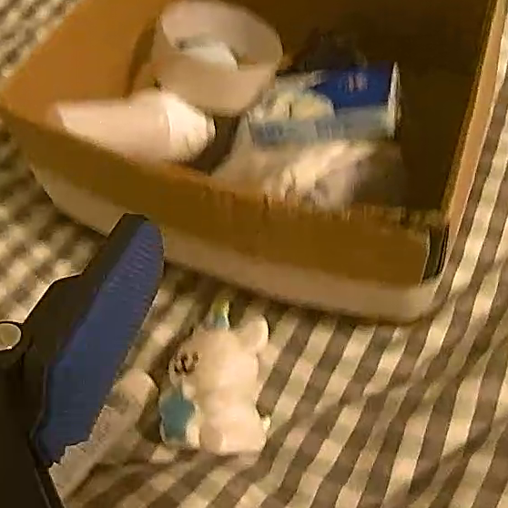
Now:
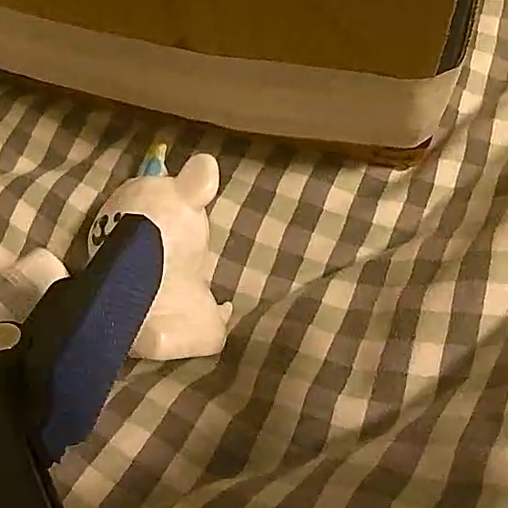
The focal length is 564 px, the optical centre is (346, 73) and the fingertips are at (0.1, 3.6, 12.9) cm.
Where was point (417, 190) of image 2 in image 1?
[413, 346]
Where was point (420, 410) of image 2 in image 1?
[396, 502]
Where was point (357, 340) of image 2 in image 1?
[358, 450]
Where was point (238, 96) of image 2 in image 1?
[283, 282]
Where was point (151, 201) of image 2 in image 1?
[220, 347]
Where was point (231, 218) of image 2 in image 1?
[274, 357]
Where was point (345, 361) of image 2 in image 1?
[349, 464]
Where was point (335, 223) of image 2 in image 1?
[350, 367]
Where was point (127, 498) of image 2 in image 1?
out of view
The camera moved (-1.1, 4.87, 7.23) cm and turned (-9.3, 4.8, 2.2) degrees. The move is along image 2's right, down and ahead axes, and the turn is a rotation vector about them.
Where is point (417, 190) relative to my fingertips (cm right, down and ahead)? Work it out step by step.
Same point in image 1: (413, 346)
Lens distortion: too large to triangulate
Depth by eye ≈ 20.5 cm
Right of the camera = (x − centre x) × depth ÷ focal length = (417 − 346) × 20.5 ÷ 564 = 2.6 cm
Down from the camera = (y − centre y) × depth ÷ focal length = (190 − 73) × 20.5 ÷ 564 = 4.3 cm
Offset = (right, down, depth) − fingertips = (2.6, 4.3, 20.5) − (0.1, 3.6, 12.9) = (2.5, 0.7, 7.6) cm
Between the fingers? no
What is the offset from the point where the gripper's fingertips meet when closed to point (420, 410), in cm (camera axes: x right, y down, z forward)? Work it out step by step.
Same point in image 1: (396, 502)
Lens distortion: too large to triangulate
Depth by eye ≈ 13.6 cm
Right of the camera ≈ 2.1 cm
Down from the camera ≈ 9.4 cm
Offset = (right, down, depth) − fingertips = (2.1, 9.4, 13.6) − (0.1, 3.6, 12.9) = (2.0, 5.8, 0.7) cm
Between the fingers? no
